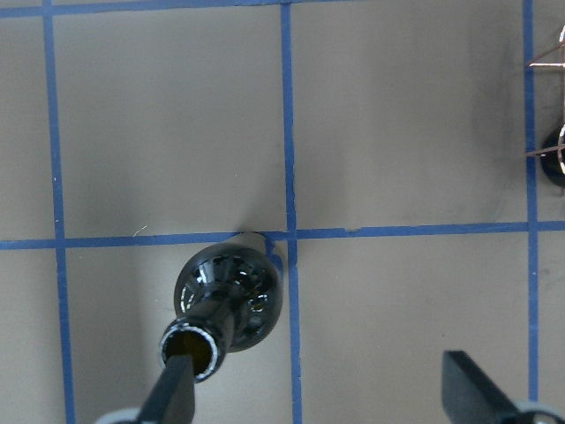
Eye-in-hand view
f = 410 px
Pixel x=43, y=35 — depth in centimetres? Don't use digits.

forty-two centimetres

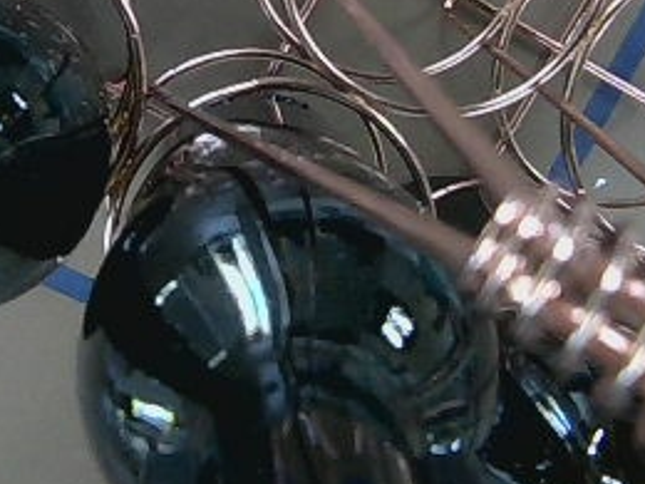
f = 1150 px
Pixel x=11, y=204 — depth in centimetres? Don't use digits.

twenty-one centimetres

